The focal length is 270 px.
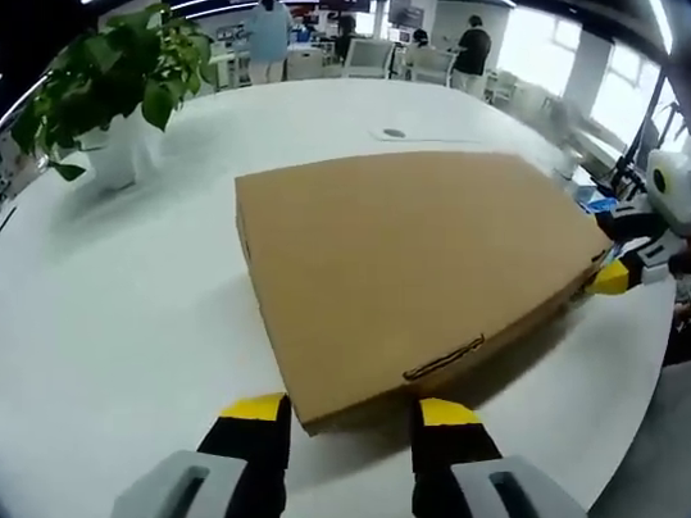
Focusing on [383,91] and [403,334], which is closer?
[403,334]

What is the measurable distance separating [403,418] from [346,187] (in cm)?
15.4

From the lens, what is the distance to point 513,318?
0.351 feet

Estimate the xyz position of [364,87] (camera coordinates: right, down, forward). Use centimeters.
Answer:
(5.8, -55.0, 74.0)

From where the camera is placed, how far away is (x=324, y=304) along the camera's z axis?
10.7cm

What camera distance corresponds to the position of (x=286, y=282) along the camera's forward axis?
113 mm

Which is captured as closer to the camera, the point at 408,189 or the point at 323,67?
the point at 408,189

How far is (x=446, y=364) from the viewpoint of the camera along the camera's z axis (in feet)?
0.315

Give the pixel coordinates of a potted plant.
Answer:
[121,80]

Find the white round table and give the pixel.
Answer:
(96,310)

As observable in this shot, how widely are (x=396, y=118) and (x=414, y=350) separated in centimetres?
56.2

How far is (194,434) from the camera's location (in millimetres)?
135

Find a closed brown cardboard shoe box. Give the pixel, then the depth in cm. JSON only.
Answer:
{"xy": [418, 260], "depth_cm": 12.6}

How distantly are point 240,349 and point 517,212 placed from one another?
0.226m

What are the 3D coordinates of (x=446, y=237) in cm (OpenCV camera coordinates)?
(5.4, -1.2, 13.8)

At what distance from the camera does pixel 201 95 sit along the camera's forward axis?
7.047ft

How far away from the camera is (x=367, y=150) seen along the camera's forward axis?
402mm

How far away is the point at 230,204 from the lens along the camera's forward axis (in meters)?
0.296

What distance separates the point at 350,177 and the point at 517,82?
473.1cm

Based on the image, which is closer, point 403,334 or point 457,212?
point 403,334
